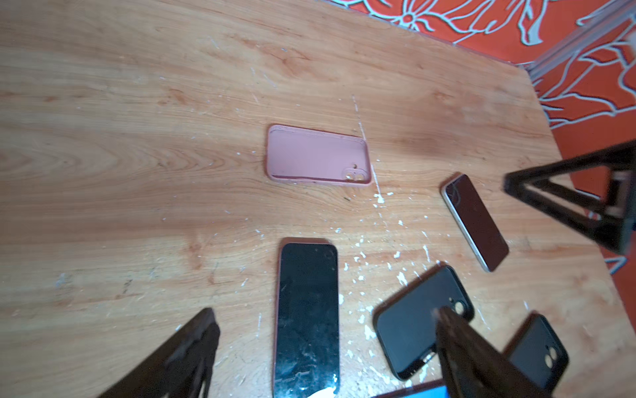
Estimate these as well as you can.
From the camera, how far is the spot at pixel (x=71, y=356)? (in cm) 18.4 cm
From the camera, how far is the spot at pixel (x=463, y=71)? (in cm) 51.2 cm
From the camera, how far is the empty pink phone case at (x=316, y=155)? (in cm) 31.8 cm
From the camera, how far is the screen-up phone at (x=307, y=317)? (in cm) 24.5 cm
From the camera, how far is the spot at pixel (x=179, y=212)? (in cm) 24.0 cm
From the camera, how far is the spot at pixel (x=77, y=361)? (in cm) 18.5 cm
